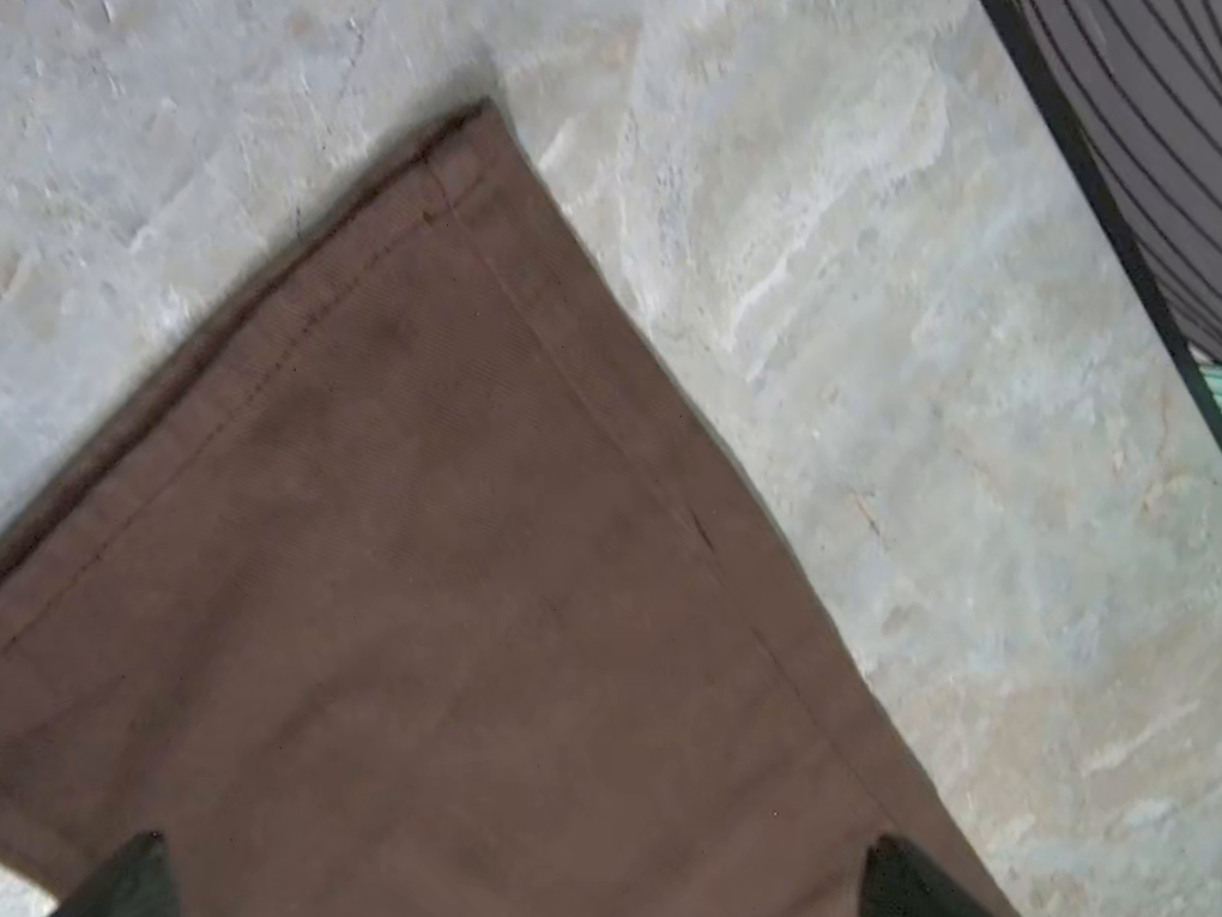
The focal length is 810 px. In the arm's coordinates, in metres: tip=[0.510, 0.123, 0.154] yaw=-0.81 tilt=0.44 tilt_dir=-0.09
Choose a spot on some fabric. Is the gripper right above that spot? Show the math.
Fabric: at (394, 625)
Going straight down, the gripper lands at: (340, 511)
Gap right in the picture ≈ 0.014 m
Gap up in the picture ≈ -0.034 m
Picture right, in the arm's axes = (cos(yaw), sin(yaw)) = (cos(-0.81), sin(-0.81)) = (0.689, -0.724)
Picture up, in the arm's axes = (-sin(yaw), cos(yaw)) = (0.724, 0.689)
Move = gap right × picture right + gap up × picture up = 0.014 × (0.689, -0.724) + (-0.034) × (0.724, 0.689) = (-0.015, -0.034) m
Goal = tip + move = (0.510, 0.123) + (-0.015, -0.034) = (0.495, 0.089) m
Length of the move = √((-0.015)² + (-0.034)²) = 0.037 m
Lined up (within 0.02 m)? 0.037 ≥ 0.02, so no
